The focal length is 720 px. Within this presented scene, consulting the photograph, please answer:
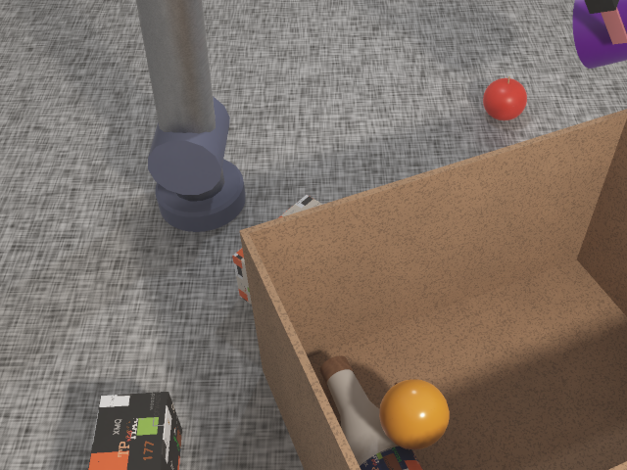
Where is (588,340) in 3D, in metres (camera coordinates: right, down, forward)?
(0.297, 0.114, 0.776)

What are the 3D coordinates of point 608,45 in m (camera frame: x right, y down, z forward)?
(0.298, -0.191, 0.724)

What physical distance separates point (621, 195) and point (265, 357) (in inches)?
15.80

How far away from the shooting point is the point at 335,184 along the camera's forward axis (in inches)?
37.80

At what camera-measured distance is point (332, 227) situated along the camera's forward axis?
2.104ft

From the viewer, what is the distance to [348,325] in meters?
0.761

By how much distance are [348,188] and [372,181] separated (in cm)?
3.5

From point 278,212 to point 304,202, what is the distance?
0.330 ft

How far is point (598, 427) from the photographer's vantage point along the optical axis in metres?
0.707

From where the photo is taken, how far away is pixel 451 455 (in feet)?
2.274

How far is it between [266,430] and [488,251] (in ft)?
0.975

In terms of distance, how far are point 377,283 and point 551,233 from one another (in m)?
0.212

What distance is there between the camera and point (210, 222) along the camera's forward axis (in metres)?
0.897

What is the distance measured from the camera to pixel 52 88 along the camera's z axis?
1132 mm

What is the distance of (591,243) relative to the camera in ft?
2.675

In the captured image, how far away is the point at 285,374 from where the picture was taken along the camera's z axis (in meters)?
0.610

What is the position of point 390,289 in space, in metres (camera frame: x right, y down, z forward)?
(0.080, 0.056, 0.745)
